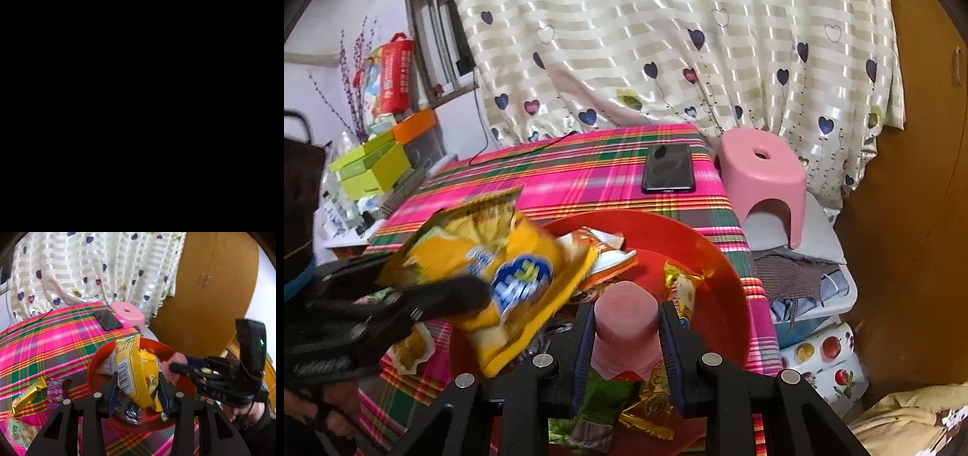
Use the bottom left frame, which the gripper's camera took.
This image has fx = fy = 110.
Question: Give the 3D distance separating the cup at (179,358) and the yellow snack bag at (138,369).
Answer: Around 0.113 m.

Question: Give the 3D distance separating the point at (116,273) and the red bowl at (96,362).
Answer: Around 0.630 m.

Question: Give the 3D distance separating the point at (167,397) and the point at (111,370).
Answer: Around 0.145 m.

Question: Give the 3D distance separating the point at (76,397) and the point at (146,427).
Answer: Around 0.144 m.

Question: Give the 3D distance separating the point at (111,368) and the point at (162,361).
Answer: Around 0.152 m.

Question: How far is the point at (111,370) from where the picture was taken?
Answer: The point at (111,370) sits about 0.200 m away.

